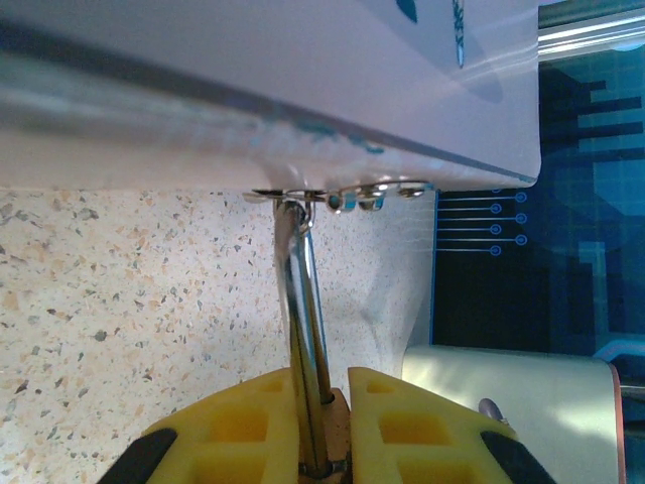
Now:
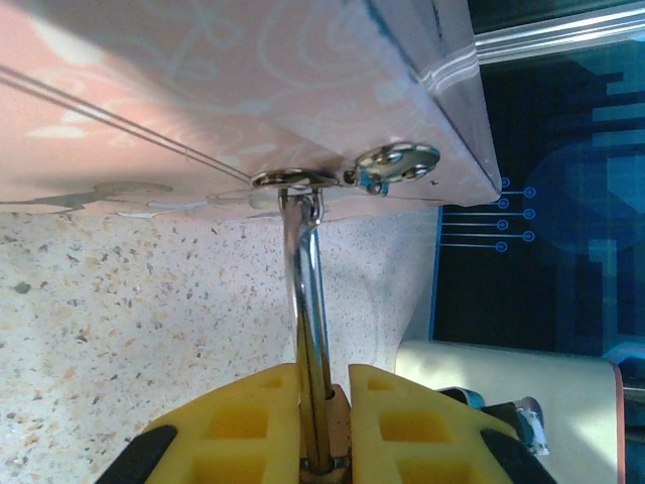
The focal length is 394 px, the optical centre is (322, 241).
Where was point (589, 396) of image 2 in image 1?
[588, 396]
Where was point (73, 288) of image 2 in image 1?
[139, 331]
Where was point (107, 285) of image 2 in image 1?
[166, 325]
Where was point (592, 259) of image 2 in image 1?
[582, 261]
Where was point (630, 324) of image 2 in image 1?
[620, 322]
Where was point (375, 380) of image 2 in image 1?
on the gripper
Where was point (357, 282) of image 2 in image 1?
[368, 296]
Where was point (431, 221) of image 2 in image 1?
[427, 227]
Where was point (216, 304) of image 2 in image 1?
[253, 331]
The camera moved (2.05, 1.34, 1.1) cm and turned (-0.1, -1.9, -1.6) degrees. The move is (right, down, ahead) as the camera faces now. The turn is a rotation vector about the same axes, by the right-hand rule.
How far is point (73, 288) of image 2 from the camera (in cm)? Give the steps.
Same point in image 1: (139, 331)
Lens distortion: small
With the camera's turn undone = (139, 331) rotated by (0.1, 1.9, 1.6) degrees = (152, 324)
Disparity in x = 152 − 73 = 79 px
Pixels from centre = 152 − 322 = -170 px
Depth = (focal length × move right − pixels from centre × move ahead) ÷ disparity = (394 × 2.05 − (-170) × 1.1) ÷ 79 = (807.7 − (-187)) ÷ 79 = 994.7 ÷ 79 = 12.6 cm
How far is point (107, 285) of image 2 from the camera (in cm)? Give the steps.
Same point in image 1: (166, 325)
Lens distortion: small
With the camera's turn undone = (166, 325) rotated by (0.1, 1.9, 1.6) degrees = (179, 319)
Disparity in x = 179 − 107 = 72 px
Pixels from centre = 179 − 322 = -143 px
Depth = (focal length × move right − pixels from centre × move ahead) ÷ disparity = (394 × 2.05 − (-143) × 1.1) ÷ 72 = (807.7 − (-157.3)) ÷ 72 = 965 ÷ 72 = 13.4 cm
